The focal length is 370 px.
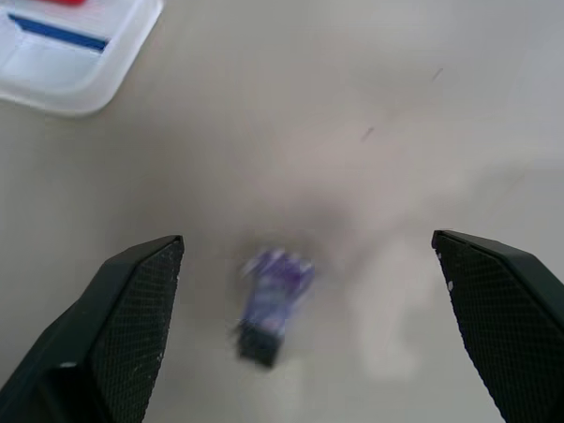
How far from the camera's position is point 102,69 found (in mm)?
173

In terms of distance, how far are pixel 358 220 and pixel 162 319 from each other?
0.096m

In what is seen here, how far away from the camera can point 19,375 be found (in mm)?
54

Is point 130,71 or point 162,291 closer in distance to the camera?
point 162,291

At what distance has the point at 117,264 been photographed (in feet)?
0.244

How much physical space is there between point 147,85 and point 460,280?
160 mm

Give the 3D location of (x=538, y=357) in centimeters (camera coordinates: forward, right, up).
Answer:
(6.3, 4.4, -2.5)

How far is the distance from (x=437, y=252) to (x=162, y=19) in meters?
0.178

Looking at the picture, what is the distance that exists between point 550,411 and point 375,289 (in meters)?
0.087

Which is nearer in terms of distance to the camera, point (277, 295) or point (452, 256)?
point (452, 256)

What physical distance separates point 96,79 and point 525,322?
18.7cm

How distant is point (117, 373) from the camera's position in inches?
2.43

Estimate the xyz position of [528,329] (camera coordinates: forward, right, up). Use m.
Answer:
(0.065, 0.044, -0.021)

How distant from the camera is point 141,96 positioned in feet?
0.574

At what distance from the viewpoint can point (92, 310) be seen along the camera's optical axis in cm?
6.2

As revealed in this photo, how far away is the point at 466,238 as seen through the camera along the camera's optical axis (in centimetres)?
9.2

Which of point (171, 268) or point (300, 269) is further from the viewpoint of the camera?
point (300, 269)

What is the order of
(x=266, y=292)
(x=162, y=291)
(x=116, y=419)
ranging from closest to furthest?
(x=116, y=419) → (x=162, y=291) → (x=266, y=292)

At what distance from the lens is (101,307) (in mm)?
63

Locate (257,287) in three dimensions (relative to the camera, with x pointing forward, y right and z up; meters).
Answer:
(0.143, -0.010, -0.030)

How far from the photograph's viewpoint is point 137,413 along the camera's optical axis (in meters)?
0.069

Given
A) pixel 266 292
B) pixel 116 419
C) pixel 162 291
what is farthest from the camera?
pixel 266 292
